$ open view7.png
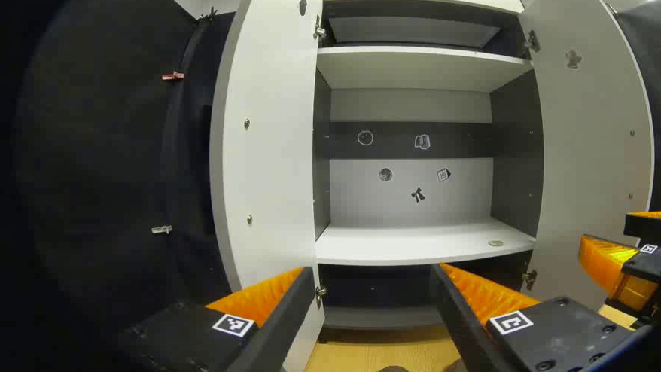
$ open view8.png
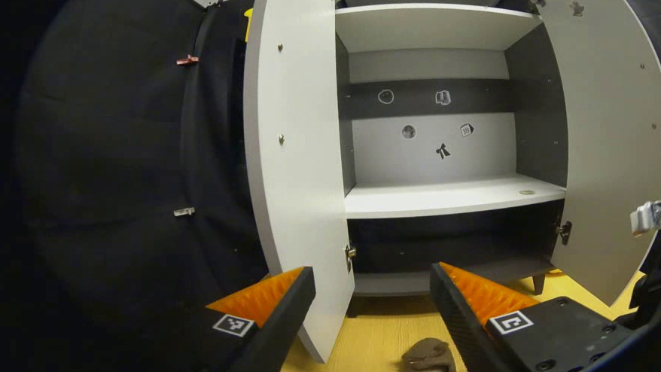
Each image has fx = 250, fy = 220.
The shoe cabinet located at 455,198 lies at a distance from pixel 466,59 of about 0.489 m.
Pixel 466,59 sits 0.530 m from the camera.
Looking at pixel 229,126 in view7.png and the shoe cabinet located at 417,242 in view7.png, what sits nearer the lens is pixel 229,126 in view7.png.
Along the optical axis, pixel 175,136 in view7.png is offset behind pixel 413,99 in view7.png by 0.235 m.
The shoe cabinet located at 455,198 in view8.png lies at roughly 0.425 m from the camera.
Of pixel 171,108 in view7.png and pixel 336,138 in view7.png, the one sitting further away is pixel 171,108 in view7.png.
